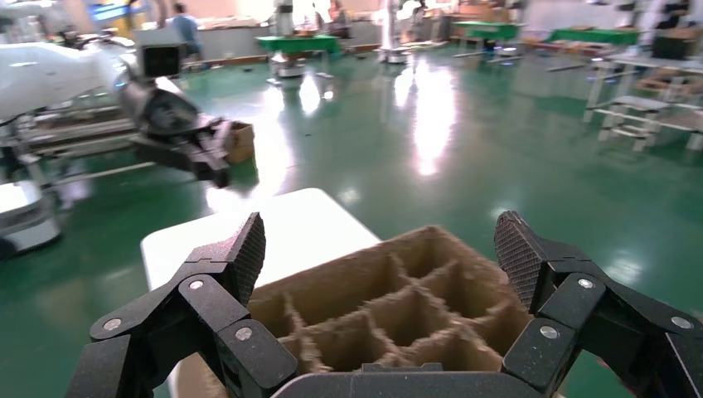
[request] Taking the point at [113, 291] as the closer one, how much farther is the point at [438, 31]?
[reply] About 6.27 meters.
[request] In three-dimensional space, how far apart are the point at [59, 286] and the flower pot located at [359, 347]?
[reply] No flower pot in view.
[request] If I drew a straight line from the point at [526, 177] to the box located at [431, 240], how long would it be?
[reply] About 2.95 meters.
